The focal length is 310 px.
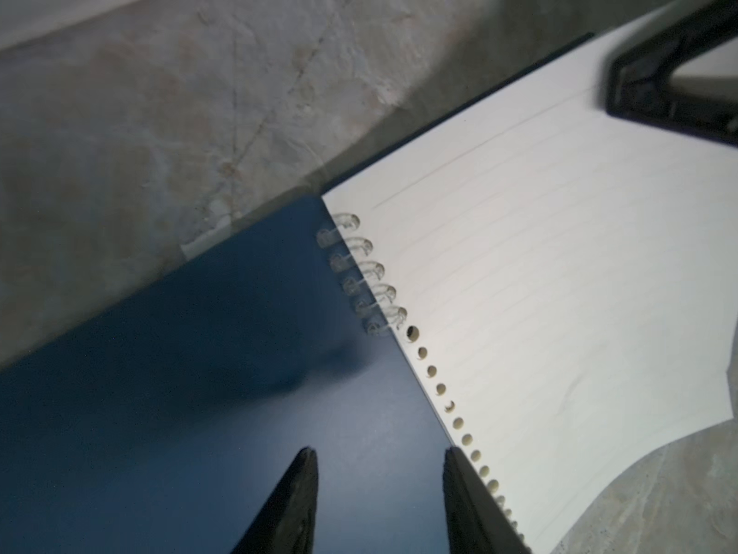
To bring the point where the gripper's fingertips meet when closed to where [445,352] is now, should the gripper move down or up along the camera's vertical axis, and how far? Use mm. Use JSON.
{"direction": "up", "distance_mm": 21}

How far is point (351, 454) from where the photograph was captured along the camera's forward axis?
13.5 centimetres

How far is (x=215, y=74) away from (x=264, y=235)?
5.0 centimetres

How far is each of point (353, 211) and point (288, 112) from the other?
3.9 centimetres

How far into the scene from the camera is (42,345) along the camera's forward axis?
10.1 centimetres

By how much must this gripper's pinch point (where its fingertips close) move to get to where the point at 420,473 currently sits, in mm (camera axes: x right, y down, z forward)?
(21, 35, 49)

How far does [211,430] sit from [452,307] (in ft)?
0.339

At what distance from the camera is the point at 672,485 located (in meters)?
0.207

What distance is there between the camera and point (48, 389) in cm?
10.2

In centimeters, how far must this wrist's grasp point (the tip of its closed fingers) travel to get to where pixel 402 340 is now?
4.5

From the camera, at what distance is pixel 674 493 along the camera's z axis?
208 millimetres

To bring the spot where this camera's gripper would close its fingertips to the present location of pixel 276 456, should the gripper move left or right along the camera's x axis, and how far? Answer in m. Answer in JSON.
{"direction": "left", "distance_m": 0.041}

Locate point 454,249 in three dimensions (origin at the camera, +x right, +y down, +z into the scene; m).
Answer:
(0.035, -0.010, 0.125)

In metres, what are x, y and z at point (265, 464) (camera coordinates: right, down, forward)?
(-0.041, 0.070, 0.125)

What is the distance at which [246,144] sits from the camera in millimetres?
109

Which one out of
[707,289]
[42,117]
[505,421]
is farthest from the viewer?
[707,289]

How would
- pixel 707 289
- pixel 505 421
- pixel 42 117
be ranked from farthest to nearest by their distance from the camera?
pixel 707 289, pixel 505 421, pixel 42 117

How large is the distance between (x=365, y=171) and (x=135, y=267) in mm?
84

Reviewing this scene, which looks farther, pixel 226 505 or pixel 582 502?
pixel 582 502

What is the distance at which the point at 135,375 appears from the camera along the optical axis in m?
0.108

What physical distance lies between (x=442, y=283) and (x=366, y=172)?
0.168 feet

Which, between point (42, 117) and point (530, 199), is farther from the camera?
point (530, 199)

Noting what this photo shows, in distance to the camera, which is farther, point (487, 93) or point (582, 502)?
point (582, 502)

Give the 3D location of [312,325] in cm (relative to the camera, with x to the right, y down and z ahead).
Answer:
(-2.2, 1.8, 12.2)

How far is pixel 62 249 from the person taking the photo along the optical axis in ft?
0.326

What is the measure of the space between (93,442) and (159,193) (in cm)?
8.2

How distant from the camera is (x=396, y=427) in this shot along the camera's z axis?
5.40 inches
